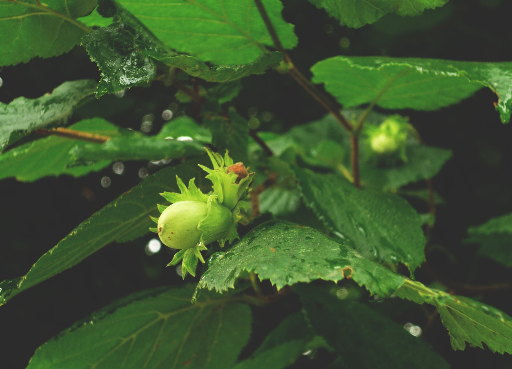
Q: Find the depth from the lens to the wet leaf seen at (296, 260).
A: around 14.8 centimeters
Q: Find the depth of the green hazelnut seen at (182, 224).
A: around 16.2 centimeters
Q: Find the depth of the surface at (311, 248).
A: around 15.4 centimeters
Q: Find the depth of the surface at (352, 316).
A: around 22.0 centimeters
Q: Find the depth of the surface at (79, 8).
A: around 19.1 centimeters
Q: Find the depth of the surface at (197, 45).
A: around 22.3 centimeters
